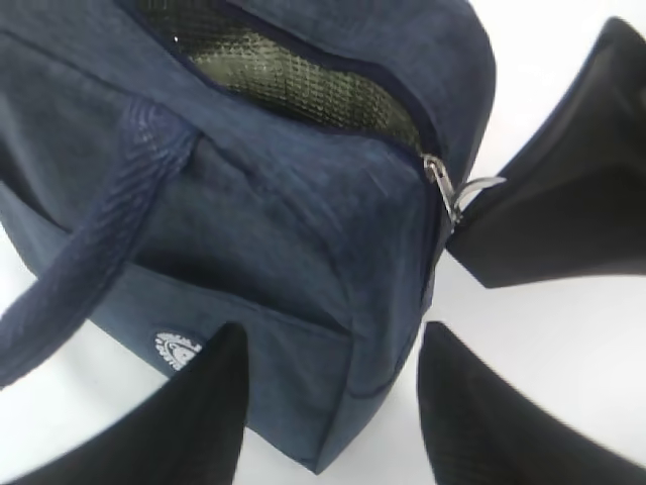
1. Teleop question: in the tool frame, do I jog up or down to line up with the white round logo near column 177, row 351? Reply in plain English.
Shift down.
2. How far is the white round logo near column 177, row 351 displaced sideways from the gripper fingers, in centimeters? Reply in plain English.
Looks like 6.2 centimetres to the left.
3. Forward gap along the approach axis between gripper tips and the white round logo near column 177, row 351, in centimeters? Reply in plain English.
It's 6.9 centimetres.
